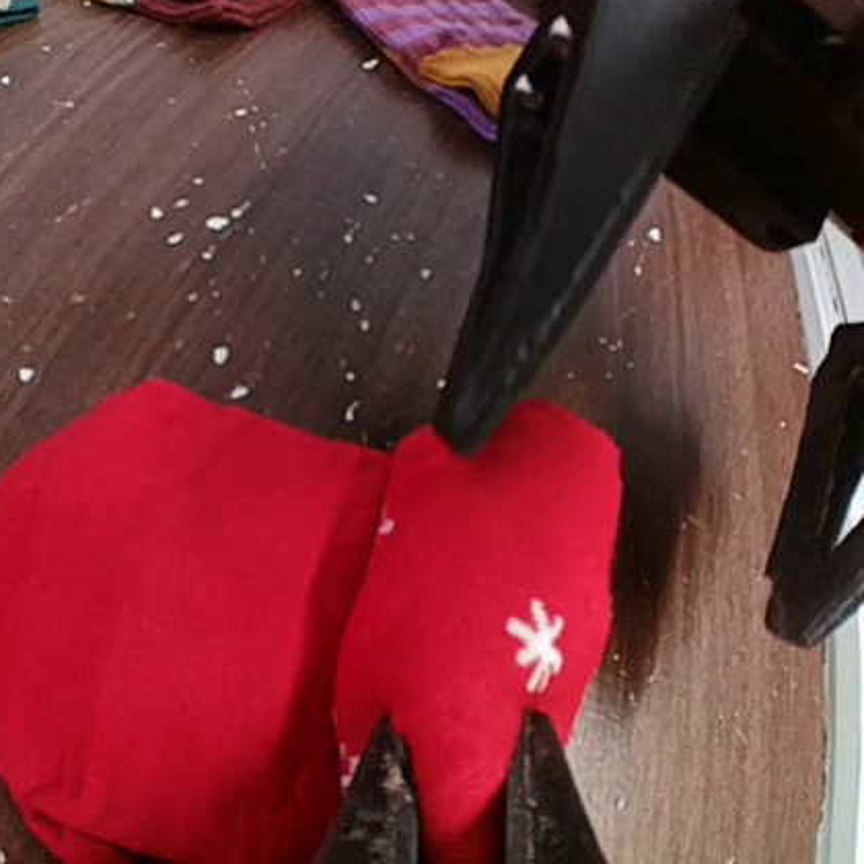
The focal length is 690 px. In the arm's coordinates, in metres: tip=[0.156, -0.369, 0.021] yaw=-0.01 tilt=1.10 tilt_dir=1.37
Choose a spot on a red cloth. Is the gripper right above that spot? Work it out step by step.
Red cloth: pixel (484, 535)
Spot straight below the gripper: (461, 744)
Offset right in the image ≈ -0.003 m
Offset up in the image ≈ 0.027 m
Image right, in the arm's axes = (cos(yaw), sin(yaw)) = (cos(-0.01), sin(-0.01)) = (1.000, -0.010)
Image up, in the arm's axes = (-sin(yaw), cos(yaw)) = (0.010, 1.000)
Move = offset right × image right + offset up × image up = -0.003 × (1.000, -0.010) + 0.027 × (0.010, 1.000) = (-0.003, 0.027) m
New position = tip + move = (0.156, -0.369) + (-0.003, 0.027) = (0.153, -0.342) m
Distance to move = √((-0.003)² + 0.027²) = 0.027 m
Lined up (within 0.02 m)? 0.027 ≥ 0.02, so no
